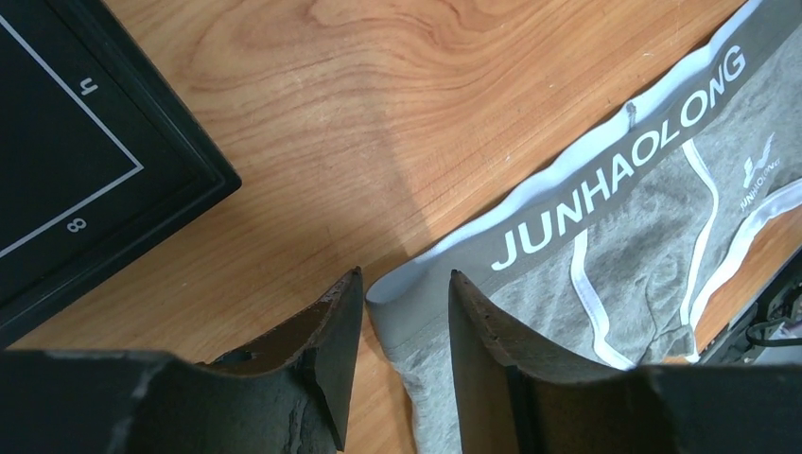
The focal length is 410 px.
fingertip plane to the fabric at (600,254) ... 0.046 metres
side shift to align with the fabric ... 0.103 metres right
